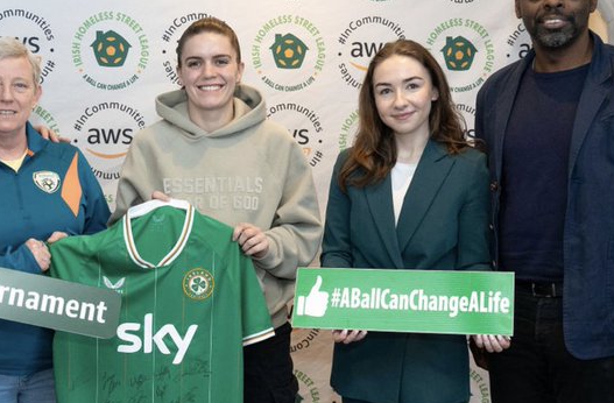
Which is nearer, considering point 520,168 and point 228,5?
point 520,168

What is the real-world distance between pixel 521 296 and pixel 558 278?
4.1 inches

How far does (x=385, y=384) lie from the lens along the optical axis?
2583mm

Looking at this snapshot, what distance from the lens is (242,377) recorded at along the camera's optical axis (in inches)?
102

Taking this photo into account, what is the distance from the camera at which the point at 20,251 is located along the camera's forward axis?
2467mm

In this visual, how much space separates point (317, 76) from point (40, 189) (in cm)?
148

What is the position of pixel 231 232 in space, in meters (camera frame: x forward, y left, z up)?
(2.58, 0.20, -0.08)

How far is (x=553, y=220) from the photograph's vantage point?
250 cm

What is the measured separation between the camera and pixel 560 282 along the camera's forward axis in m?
2.49

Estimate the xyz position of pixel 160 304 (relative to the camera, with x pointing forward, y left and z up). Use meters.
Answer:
(2.55, 0.39, -0.27)

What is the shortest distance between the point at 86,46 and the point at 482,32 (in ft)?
4.92

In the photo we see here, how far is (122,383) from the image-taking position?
2.56 metres

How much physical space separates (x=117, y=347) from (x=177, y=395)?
0.67ft

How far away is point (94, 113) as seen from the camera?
3.62 metres

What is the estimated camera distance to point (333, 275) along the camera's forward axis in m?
2.51

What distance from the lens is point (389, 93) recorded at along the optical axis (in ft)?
8.43

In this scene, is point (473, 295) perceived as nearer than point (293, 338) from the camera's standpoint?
Yes

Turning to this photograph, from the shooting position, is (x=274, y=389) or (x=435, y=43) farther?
(x=435, y=43)

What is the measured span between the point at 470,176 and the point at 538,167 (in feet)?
0.56

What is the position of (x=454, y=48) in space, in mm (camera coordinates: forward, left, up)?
(3856, -555, 578)

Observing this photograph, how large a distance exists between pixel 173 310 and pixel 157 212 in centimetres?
26
